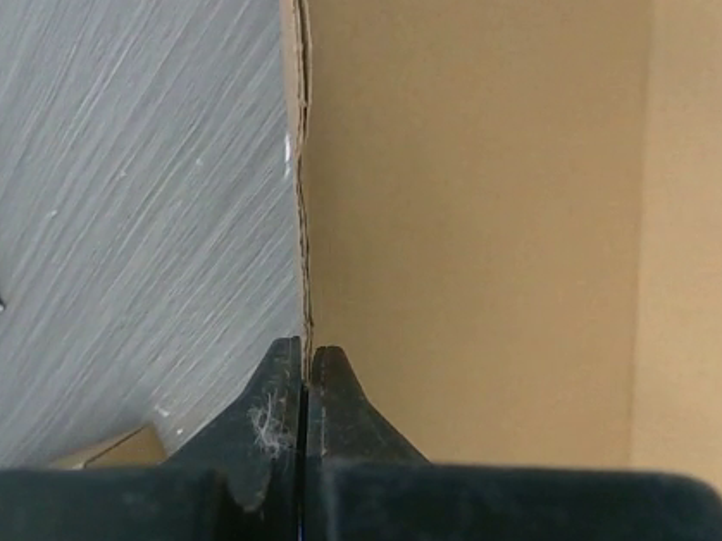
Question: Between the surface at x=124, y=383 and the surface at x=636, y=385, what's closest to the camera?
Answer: surface at x=636, y=385

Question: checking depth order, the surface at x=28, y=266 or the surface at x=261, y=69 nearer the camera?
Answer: surface at x=261, y=69

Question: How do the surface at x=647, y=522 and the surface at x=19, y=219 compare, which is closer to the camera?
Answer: surface at x=647, y=522

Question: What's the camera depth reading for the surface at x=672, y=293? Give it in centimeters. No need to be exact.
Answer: 28

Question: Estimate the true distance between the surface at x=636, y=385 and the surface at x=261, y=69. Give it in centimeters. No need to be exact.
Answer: 23

